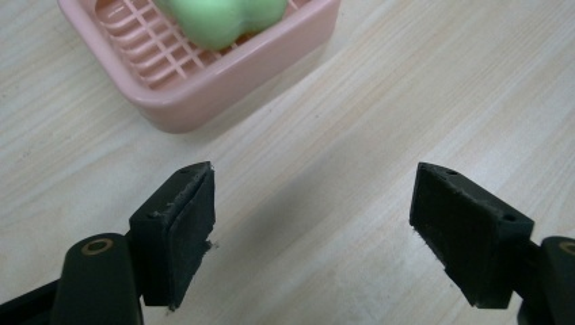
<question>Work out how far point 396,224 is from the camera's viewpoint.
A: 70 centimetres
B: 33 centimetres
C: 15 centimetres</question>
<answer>C</answer>
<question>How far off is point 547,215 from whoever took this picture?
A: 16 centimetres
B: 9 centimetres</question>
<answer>A</answer>
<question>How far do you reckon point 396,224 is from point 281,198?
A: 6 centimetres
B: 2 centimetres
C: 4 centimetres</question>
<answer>A</answer>
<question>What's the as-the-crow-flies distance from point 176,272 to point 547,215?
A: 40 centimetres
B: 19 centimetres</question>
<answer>B</answer>
